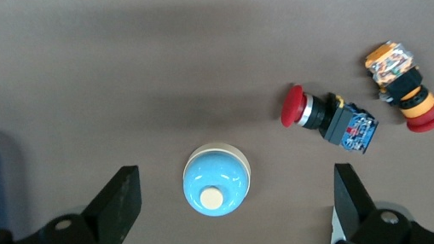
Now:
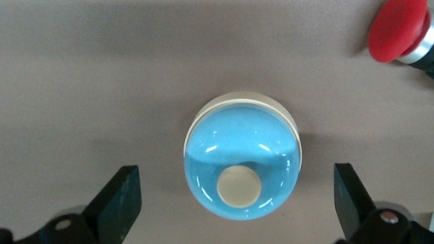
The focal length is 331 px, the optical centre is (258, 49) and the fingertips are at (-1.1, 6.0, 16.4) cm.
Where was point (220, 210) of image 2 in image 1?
[201, 210]
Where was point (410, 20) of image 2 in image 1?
[296, 104]
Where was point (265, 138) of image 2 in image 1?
[226, 171]
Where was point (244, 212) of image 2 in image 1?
[214, 211]
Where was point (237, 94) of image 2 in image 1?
[211, 145]
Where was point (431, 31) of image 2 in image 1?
[307, 109]
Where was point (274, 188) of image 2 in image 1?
[231, 198]
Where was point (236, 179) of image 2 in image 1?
[210, 194]
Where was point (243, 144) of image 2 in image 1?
[214, 175]
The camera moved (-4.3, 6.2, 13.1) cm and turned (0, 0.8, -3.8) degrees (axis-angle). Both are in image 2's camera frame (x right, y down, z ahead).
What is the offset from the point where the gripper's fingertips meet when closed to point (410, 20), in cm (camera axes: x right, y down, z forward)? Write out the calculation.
Match in image 1: (296, 104)
Lens distortion: small
Without the rotation = (296, 104) rotated by (0, -0.8, 3.8) degrees = (288, 106)
Parallax in x = 288 - 410 = -122 px
Pixels from centre = 288 - 258 = 30 px
Depth = (focal length * move right - pixels from centre * move ahead) / parallax = (331 * (-4.3) - 30 * 13.1) / (-122) = (-1423.3 - 393) / (-122) = -1816.3 / (-122) = 14.9 cm
Right of the camera = (x - centre x) * depth / focal length = (410 - 258) * 14.9 / 331 = 6.8 cm
Down from the camera = (y - centre y) * depth / focal length = (20 - 49) * 14.9 / 331 = -1.3 cm
From the fingertips = (right, down, depth) - fingertips = (6.8, -1.3, 14.9) - (-1.1, 6.0, 16.4) = (7.9, -7.3, -1.5) cm
Would the fingertips close on that exact spot? no
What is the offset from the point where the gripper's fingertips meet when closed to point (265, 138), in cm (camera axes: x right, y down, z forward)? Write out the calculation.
Match in image 1: (226, 171)
Lens distortion: small
Without the rotation = (226, 171) rotated by (0, -0.8, 3.8) degrees = (213, 169)
Parallax in x = 213 - 265 = -52 px
Pixels from centre = 213 - 258 = -45 px
Depth = (focal length * move right - pixels from centre * move ahead) / parallax = (331 * (-4.3) - (-45) * 13.1) / (-52) = (-1423.3 - (-589.5)) / (-52) = -833.8 / (-52) = 16.0 cm
Right of the camera = (x - centre x) * depth / focal length = (265 - 258) * 16.0 / 331 = 0.3 cm
Down from the camera = (y - centre y) * depth / focal length = (138 - 49) * 16.0 / 331 = 4.3 cm
From the fingertips = (right, down, depth) - fingertips = (0.3, 4.3, 16.0) - (-1.1, 6.0, 16.4) = (1.4, -1.7, -0.4) cm
Would the fingertips close on that exact spot? maybe
